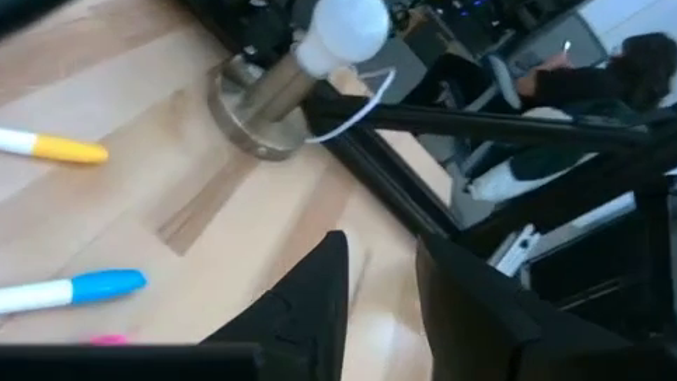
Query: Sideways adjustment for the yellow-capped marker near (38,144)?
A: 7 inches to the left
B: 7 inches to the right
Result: A
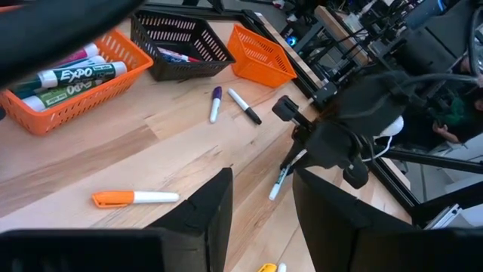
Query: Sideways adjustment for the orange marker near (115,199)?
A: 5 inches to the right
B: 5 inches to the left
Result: B
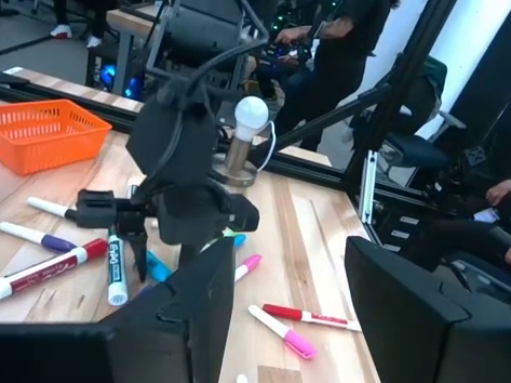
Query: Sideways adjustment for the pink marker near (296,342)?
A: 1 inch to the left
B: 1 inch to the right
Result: B
